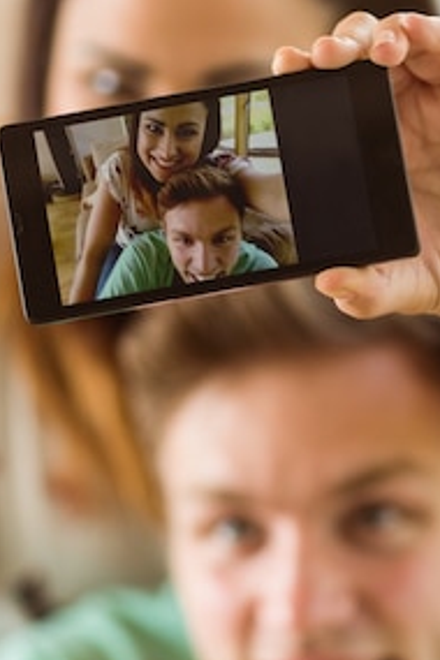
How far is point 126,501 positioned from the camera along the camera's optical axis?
142cm

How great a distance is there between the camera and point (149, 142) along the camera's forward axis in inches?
26.1

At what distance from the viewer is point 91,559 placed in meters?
1.47

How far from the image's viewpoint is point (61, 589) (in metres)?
1.47

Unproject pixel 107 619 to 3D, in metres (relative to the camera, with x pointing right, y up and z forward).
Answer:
(-0.07, -0.19, 1.22)

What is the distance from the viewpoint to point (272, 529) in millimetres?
1044

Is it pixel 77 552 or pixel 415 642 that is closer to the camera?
pixel 415 642

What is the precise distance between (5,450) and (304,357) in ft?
1.35

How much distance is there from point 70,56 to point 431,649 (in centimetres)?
47

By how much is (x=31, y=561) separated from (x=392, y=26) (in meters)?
0.86

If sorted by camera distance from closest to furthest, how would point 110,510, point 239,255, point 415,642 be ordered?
1. point 239,255
2. point 415,642
3. point 110,510

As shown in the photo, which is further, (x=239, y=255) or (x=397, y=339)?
(x=397, y=339)

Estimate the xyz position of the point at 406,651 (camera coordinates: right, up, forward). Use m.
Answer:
(0.10, -0.18, 1.03)

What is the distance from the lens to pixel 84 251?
2.19ft

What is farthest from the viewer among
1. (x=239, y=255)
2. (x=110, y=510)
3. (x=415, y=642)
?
(x=110, y=510)

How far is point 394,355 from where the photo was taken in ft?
3.58

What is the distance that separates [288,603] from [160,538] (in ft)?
1.56

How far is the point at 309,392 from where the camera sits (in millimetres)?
1058

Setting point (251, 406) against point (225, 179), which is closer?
point (225, 179)

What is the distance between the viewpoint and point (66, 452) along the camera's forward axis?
1.41 metres

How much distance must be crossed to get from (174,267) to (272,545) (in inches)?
16.1

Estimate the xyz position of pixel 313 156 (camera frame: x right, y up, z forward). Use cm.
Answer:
(3, 6, 67)

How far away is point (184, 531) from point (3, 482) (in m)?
0.37
